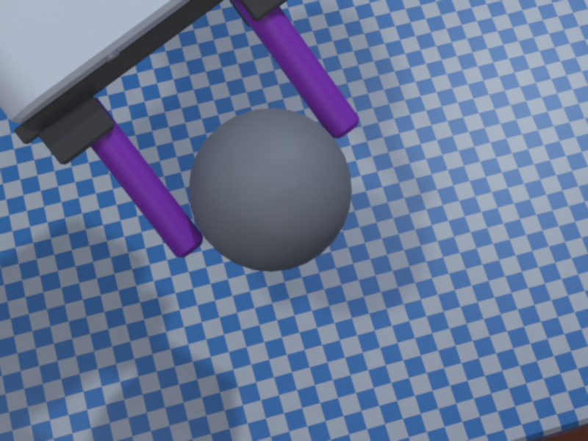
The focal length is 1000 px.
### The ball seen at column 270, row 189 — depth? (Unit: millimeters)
319

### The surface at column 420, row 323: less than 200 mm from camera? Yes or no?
No.

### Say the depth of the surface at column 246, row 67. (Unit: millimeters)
497

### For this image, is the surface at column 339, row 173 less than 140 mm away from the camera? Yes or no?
No.

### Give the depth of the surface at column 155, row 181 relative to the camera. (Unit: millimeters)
335

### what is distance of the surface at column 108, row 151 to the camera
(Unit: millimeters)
330

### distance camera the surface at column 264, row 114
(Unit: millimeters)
334

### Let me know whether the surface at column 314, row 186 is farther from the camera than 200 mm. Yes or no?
Yes.

